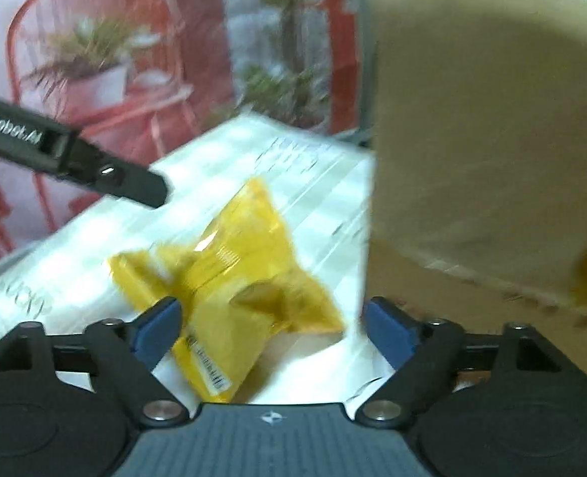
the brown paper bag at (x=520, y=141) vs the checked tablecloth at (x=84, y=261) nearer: brown paper bag
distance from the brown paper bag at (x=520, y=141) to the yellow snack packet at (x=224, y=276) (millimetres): 161
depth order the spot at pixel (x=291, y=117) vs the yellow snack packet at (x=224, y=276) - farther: spot at pixel (x=291, y=117)
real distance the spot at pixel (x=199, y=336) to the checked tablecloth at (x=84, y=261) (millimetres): 195
